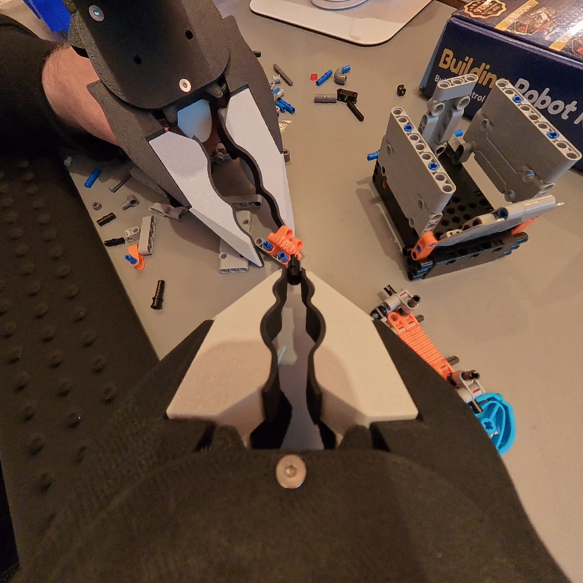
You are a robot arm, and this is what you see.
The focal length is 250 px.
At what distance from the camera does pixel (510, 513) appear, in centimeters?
Maybe 4.6 centimeters.
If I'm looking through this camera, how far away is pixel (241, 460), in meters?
Close to 0.050 meters.
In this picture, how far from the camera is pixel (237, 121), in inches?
It's about 6.3 inches away.
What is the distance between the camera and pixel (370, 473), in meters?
The depth is 0.048 meters.
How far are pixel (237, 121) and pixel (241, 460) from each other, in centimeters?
It comes to 17.9 centimeters.
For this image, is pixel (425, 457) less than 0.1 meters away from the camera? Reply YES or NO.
YES
